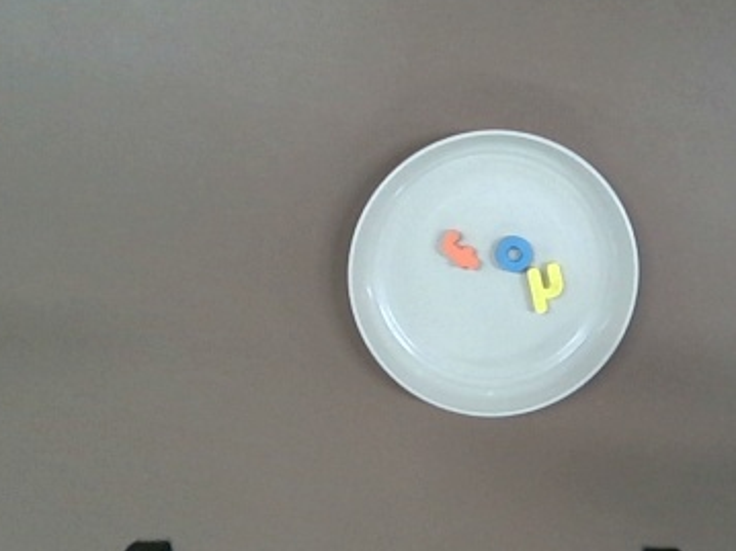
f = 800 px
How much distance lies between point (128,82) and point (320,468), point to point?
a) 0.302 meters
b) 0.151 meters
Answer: a) 0.302 meters
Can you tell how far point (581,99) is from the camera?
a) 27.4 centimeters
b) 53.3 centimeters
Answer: b) 53.3 centimeters
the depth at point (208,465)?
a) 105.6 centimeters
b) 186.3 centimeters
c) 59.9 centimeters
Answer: c) 59.9 centimeters
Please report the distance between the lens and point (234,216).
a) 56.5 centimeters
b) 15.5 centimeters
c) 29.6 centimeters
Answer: a) 56.5 centimeters
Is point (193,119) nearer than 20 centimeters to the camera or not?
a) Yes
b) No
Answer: b) No
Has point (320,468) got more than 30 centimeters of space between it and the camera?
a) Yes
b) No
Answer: a) Yes
